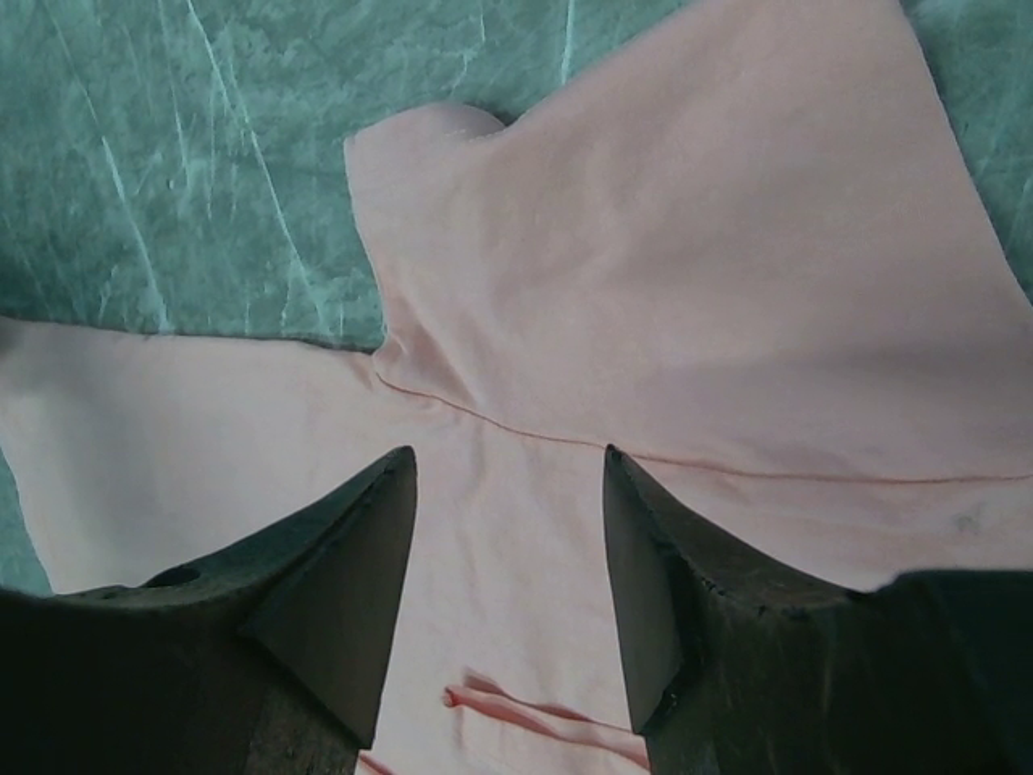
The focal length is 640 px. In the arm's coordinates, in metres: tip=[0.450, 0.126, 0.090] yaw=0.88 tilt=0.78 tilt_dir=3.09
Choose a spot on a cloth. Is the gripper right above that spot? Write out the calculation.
Cloth: pixel (722, 265)
Spot straight below the gripper: (628, 388)
Offset right in the picture ≈ 0.027 m
Offset up in the picture ≈ 0.042 m
Picture right, in the arm's axes = (cos(yaw), sin(yaw)) = (cos(0.88), sin(0.88)) = (0.637, 0.771)
Picture up, in the arm's axes = (-sin(yaw), cos(yaw)) = (-0.771, 0.637)
Move = offset right · picture right + offset up · picture up = 0.027 · (0.637, 0.771) + 0.042 · (-0.771, 0.637) = (-0.015, 0.048) m
Goal = tip + move = (0.450, 0.126) + (-0.015, 0.048) = (0.435, 0.174) m
Distance to move = √((-0.015)² + 0.048²) = 0.050 m
Lined up (within 0.02 m)? 0.050 ≥ 0.02, so no
